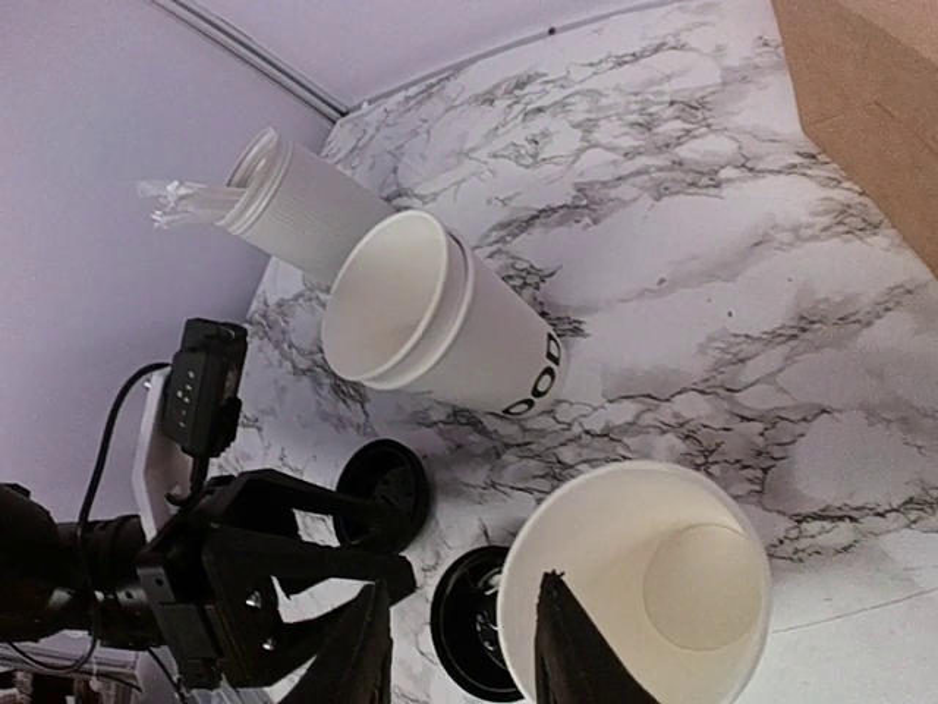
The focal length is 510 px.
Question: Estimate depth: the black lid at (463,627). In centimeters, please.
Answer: 26.5 centimeters.

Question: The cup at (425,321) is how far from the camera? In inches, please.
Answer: 8.1 inches.

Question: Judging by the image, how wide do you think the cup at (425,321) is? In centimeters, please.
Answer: 7.4 centimeters.

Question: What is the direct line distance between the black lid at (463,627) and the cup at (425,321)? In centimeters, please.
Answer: 18.4 centimeters.

